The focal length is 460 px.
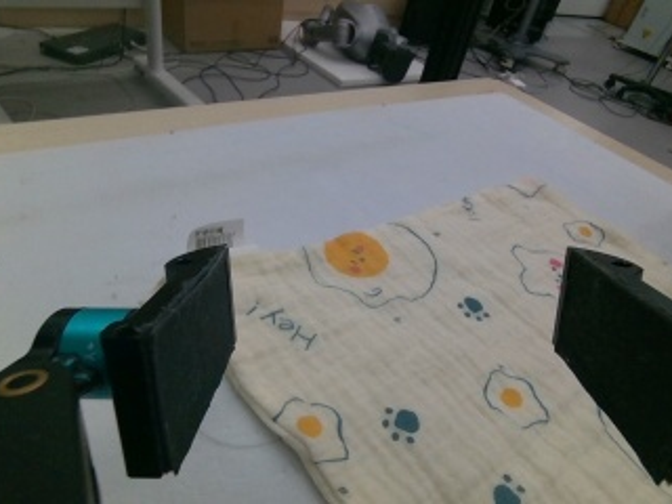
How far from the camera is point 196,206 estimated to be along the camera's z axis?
263mm

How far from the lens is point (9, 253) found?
21.3 centimetres

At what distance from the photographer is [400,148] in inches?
14.52

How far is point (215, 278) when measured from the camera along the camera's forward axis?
3.61 inches

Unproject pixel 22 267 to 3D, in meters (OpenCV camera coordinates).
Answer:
(-0.141, 0.007, 0.208)

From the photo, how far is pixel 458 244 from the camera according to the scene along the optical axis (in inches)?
11.09

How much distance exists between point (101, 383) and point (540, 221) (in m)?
0.313

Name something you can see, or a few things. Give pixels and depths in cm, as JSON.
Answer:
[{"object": "small white label", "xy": [219, 232], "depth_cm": 24.7}]

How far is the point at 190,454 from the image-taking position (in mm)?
159

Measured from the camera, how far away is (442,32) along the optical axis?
1298 mm

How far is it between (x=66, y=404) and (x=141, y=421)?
0.011 meters

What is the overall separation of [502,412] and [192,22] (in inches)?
90.06

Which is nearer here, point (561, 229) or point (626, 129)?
point (561, 229)

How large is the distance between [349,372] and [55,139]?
0.790 feet

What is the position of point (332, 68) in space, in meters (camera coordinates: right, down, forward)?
(-0.015, -0.902, 2.236)

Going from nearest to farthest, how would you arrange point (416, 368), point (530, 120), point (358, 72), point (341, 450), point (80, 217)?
point (341, 450) → point (416, 368) → point (80, 217) → point (530, 120) → point (358, 72)

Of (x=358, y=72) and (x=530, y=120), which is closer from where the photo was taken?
(x=530, y=120)

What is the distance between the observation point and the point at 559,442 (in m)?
0.188
